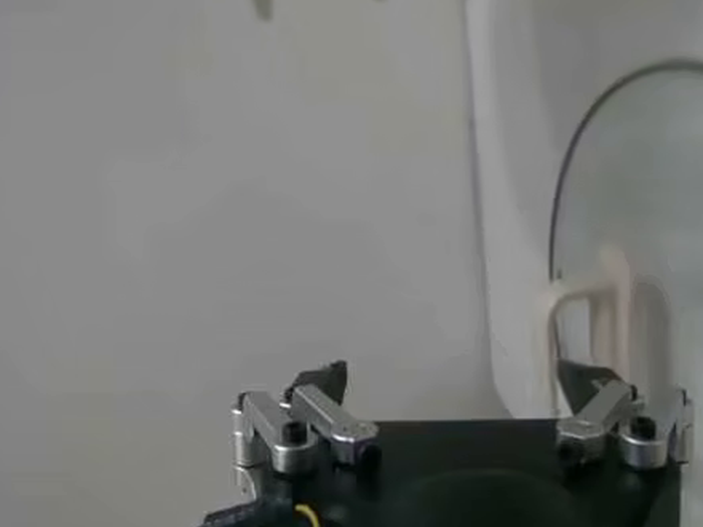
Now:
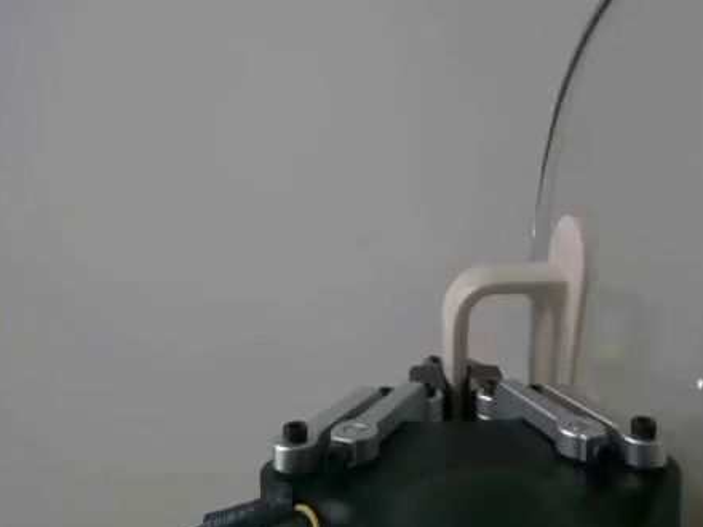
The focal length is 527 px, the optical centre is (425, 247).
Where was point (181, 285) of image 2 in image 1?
out of view
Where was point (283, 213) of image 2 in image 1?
out of view
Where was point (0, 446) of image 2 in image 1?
out of view
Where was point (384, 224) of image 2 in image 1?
[55, 285]
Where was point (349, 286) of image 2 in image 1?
[18, 357]
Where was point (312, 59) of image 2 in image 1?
out of view
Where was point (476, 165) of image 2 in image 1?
[151, 220]
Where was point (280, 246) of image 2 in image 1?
out of view
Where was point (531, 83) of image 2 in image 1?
[197, 141]
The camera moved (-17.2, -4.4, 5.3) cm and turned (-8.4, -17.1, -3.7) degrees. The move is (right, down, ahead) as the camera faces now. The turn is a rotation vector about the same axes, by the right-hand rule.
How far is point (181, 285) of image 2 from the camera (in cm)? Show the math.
Match in image 1: out of view, so can't triangulate
Estimated depth ≈ 68.0 cm
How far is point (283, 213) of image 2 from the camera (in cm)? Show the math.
Match in image 1: out of view, so can't triangulate
Estimated depth ≈ 62.7 cm
